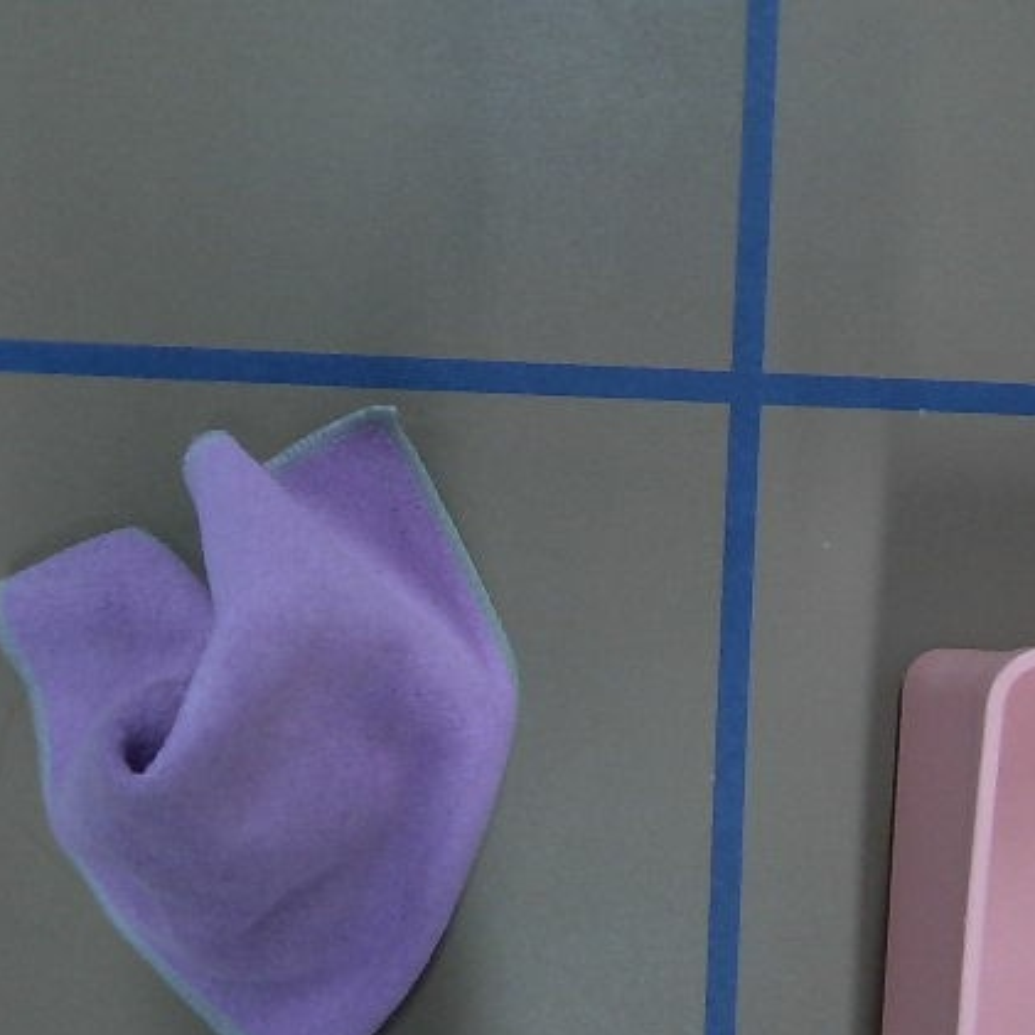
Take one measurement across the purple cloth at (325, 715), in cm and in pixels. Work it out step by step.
True size ≈ 15.1 cm
Opposite edges: (91, 885), (486, 600)
Apparent size = √((486 − 91)² + (885 − 600)²) = 487 px
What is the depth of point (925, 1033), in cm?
30.3
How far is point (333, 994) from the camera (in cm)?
35.3
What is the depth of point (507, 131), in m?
0.357
